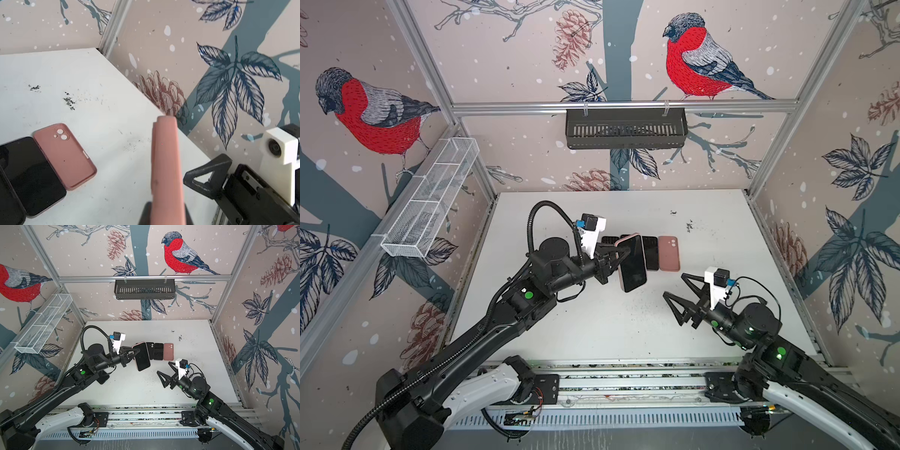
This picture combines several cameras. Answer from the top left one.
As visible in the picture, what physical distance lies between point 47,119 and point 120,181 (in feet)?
0.747

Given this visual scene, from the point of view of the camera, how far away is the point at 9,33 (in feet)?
1.903

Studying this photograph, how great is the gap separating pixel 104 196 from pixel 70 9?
1.831 feet

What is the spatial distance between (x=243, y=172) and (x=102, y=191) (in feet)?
0.984

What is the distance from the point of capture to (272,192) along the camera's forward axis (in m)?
0.246

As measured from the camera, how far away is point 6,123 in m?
0.456

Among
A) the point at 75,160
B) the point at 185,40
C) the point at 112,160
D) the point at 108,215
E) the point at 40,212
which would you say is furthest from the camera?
the point at 185,40

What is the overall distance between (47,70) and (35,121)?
19.6cm

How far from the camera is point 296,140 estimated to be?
0.693ft

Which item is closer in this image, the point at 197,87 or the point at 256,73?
the point at 256,73

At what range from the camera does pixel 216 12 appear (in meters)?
0.604

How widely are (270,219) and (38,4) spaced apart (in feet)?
2.327

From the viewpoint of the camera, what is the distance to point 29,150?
432 millimetres

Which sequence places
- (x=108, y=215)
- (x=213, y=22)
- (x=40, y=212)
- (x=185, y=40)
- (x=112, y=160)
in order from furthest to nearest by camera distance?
1. (x=185, y=40)
2. (x=213, y=22)
3. (x=112, y=160)
4. (x=108, y=215)
5. (x=40, y=212)

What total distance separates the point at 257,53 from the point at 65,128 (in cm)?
57.4

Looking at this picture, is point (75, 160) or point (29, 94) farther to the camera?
point (29, 94)

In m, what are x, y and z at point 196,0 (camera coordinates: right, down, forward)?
(0.155, -0.347, 0.626)

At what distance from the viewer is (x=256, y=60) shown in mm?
584

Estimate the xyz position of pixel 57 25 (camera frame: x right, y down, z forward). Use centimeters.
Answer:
(-30.5, -27.4, 67.1)

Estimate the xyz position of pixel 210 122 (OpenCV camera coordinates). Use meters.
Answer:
(0.228, 0.032, 0.739)

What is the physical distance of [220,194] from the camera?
0.301 m

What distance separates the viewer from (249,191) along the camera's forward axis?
0.274m

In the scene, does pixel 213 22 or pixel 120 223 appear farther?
pixel 213 22
